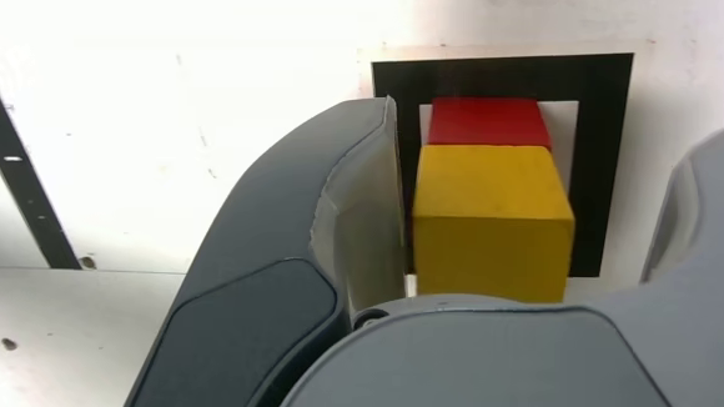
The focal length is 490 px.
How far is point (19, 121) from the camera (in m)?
0.22
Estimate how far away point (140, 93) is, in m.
0.21
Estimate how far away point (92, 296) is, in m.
0.27
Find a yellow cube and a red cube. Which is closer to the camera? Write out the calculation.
Yellow cube: pixel (494, 216), depth ≈ 12.4 cm
Red cube: pixel (488, 122), depth ≈ 17.0 cm
Compare the depths: 12.4 < 17.0
Closer: yellow cube
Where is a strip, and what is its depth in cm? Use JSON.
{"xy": [26, 180], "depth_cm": 23.8}
